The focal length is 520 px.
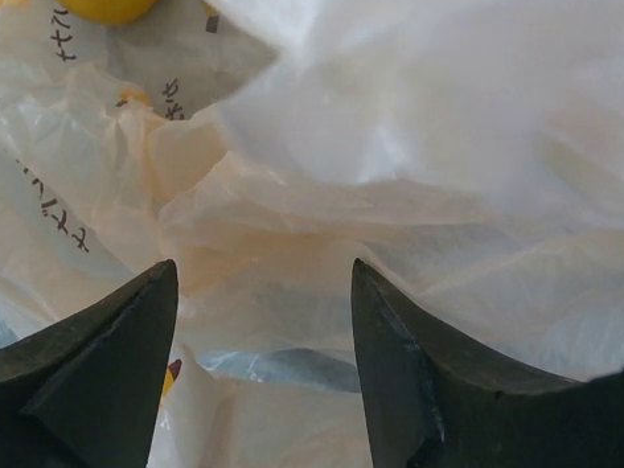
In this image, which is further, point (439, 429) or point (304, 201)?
point (304, 201)

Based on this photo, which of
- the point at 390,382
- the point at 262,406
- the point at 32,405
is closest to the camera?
the point at 32,405

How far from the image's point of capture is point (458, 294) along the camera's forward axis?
18.8 cm

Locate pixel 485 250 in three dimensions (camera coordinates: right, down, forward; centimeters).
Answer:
(6.0, 0.6, 18.5)

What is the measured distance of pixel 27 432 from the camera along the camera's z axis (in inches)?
2.49

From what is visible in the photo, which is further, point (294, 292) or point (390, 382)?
point (294, 292)

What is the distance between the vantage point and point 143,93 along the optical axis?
21.9 centimetres

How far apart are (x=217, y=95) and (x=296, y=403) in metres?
0.14

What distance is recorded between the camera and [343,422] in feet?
0.74

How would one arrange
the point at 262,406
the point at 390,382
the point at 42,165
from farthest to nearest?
the point at 262,406
the point at 42,165
the point at 390,382

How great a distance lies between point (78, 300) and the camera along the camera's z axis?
6.91 inches

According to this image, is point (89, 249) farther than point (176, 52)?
No

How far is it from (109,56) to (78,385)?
20.1 centimetres

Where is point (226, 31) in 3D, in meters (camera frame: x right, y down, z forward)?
(-0.038, -0.091, 0.228)

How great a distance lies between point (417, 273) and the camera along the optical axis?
18.7cm

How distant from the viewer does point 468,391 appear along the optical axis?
64 millimetres

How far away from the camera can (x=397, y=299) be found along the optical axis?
0.12m

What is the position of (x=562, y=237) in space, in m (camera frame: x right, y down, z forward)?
(0.088, 0.001, 0.187)

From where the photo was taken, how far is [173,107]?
23.8 cm

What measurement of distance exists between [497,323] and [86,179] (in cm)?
15.4

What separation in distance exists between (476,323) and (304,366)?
7.4 centimetres
